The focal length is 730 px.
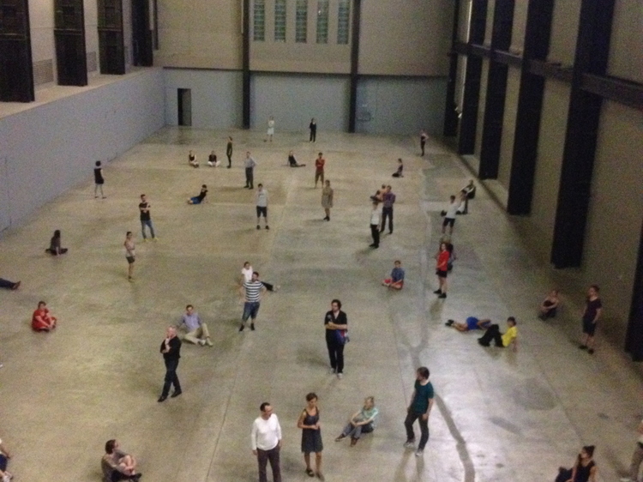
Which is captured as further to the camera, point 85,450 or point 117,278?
point 117,278

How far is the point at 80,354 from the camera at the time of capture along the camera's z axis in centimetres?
1470

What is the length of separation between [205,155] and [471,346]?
2312 centimetres

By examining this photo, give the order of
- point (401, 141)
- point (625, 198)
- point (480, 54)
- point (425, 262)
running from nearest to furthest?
point (625, 198) < point (425, 262) < point (480, 54) < point (401, 141)

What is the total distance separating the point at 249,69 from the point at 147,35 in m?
6.18

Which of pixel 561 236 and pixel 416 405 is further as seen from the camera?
pixel 561 236

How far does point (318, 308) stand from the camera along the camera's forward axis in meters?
17.6

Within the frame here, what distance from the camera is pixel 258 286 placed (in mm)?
15758

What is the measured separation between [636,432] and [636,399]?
51.8 inches

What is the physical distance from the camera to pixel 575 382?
46.8 ft

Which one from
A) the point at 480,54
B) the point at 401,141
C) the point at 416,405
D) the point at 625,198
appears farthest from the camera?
the point at 401,141

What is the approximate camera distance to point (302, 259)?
21031 millimetres

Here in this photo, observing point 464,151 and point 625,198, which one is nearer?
point 625,198

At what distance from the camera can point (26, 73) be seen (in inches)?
1003

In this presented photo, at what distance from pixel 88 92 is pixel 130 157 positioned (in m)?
4.99

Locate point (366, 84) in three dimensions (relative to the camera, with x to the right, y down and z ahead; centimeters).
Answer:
(273, -950, 4453)

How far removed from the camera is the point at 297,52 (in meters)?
43.6

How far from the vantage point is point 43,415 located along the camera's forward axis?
488 inches

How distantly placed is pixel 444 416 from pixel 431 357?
2397 millimetres

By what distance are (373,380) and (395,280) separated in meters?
5.26

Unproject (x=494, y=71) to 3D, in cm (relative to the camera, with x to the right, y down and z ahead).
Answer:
(752, -737, 3191)

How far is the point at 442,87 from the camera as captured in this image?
44438 millimetres

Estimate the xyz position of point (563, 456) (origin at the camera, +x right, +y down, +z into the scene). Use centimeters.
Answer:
(388, 346, 1175)
